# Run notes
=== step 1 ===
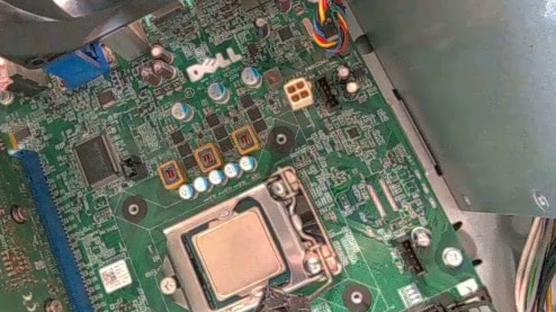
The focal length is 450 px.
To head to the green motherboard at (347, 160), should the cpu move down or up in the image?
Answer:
up
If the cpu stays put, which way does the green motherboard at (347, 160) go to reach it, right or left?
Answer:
left
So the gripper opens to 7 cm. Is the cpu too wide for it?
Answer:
No.
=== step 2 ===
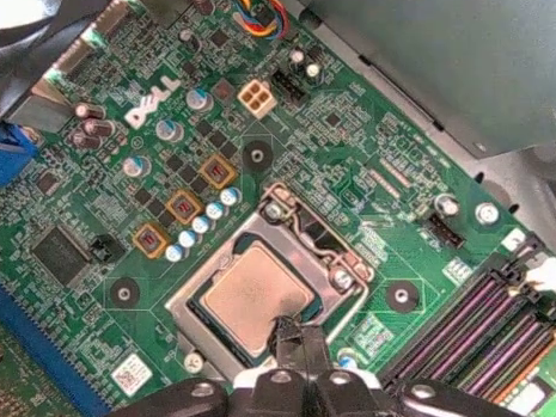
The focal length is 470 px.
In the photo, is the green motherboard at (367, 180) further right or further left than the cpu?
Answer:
right
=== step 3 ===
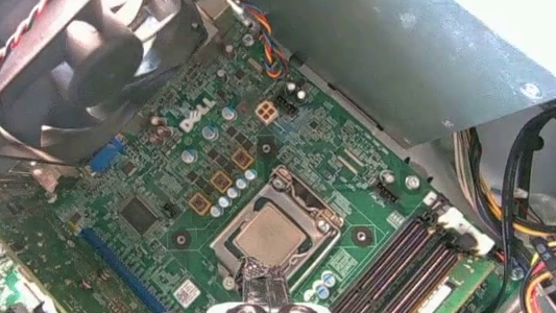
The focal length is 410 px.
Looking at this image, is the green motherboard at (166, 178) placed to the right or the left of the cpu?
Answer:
left
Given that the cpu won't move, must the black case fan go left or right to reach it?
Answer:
right
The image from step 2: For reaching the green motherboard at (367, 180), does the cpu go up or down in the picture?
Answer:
up
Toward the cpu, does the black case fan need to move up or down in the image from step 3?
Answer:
down
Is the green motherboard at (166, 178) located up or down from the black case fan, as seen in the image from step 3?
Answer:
down
